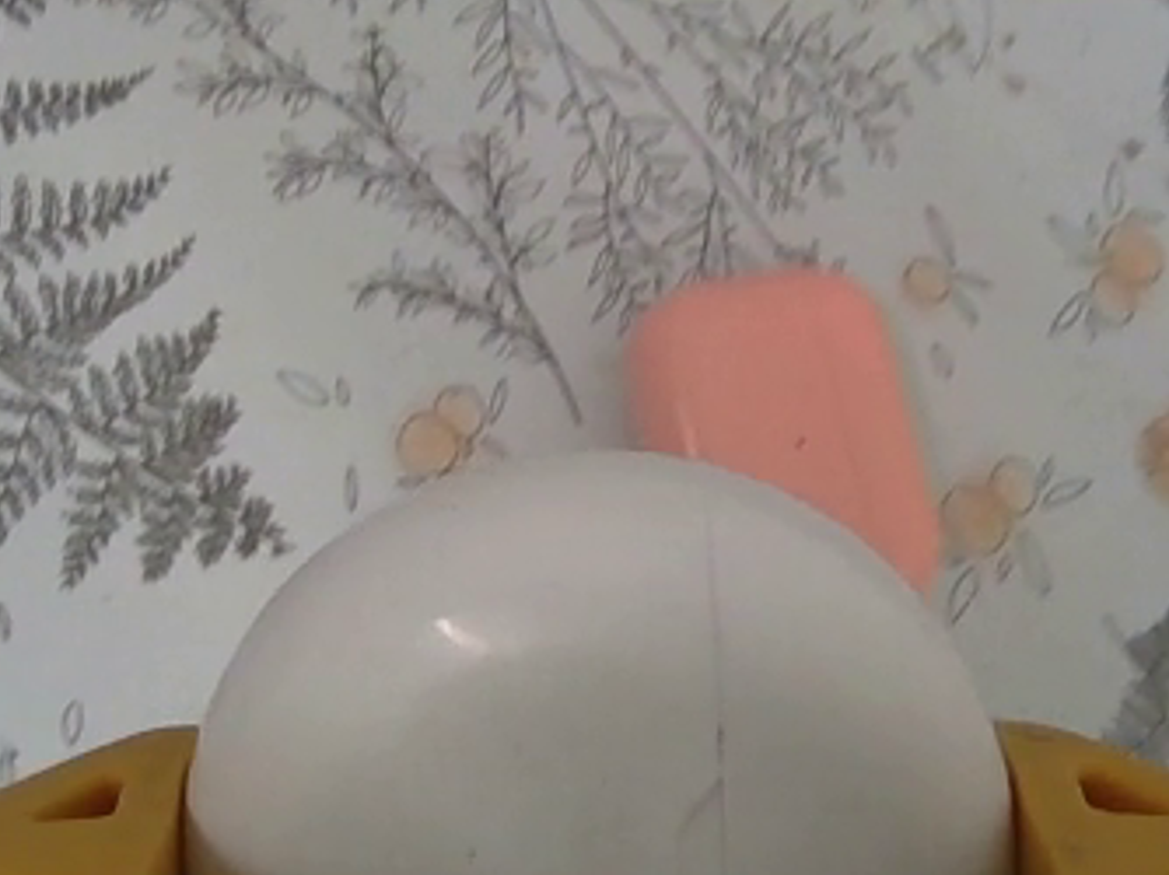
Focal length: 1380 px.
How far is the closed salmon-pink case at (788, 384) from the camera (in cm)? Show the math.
Real span ≈ 5.0 cm
Opposite edges: (646, 310), (922, 455)
Apparent span = √((922 - 646)² + (455 - 310)²) = 312 px
Distance from the camera = focal length · real span / apparent span = 1380 · 5.0 / 312 = 22.1 cm
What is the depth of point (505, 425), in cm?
22.9
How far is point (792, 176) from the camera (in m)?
0.250
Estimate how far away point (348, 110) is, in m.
0.237
